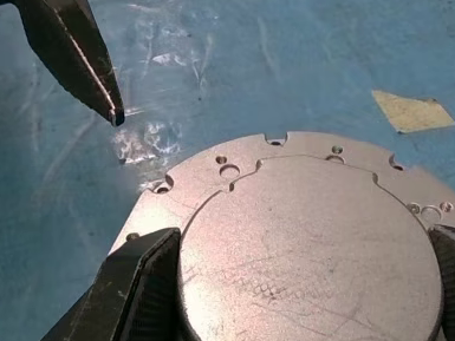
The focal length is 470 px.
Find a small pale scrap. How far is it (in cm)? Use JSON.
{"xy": [411, 115], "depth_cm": 18.9}
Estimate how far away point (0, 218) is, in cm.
16.4
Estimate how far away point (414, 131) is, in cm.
18.4
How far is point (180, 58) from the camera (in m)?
0.220
